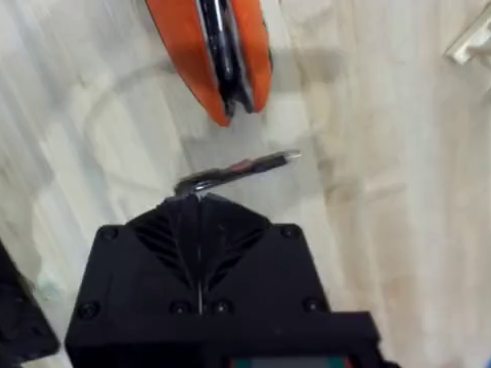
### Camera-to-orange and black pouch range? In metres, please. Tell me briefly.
Estimated at 0.290 m.

